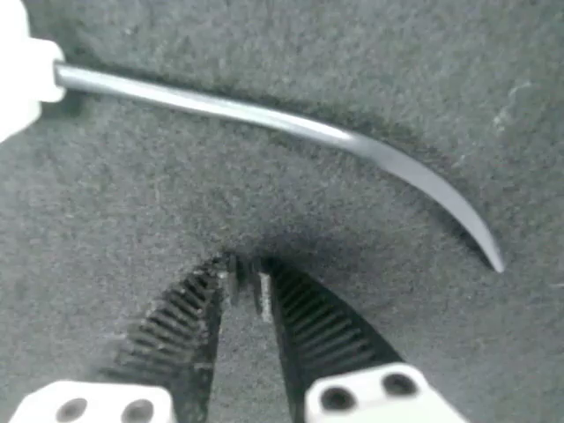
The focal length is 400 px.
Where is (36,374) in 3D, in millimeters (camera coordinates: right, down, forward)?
(-105, 74, 175)

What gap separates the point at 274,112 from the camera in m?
0.11

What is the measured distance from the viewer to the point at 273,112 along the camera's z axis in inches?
4.34

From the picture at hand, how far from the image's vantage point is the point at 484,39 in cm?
10.5

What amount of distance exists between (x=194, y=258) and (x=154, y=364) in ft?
0.18

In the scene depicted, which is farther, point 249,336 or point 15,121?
point 249,336

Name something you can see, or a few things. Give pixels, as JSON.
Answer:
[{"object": "black cable", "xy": [265, 119]}]

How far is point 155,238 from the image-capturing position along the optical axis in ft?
0.45

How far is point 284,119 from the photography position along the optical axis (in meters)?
0.11

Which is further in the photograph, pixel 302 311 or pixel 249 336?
pixel 249 336

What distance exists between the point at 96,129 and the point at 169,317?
0.06m

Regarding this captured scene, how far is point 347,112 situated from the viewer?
115mm

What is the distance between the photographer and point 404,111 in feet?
0.37

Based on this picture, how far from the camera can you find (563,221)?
129 millimetres

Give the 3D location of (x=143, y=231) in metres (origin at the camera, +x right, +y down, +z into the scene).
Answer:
(-0.046, 0.009, 0.137)

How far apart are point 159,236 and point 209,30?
69mm

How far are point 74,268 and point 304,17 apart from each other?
0.378ft

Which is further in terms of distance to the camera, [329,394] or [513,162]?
[513,162]
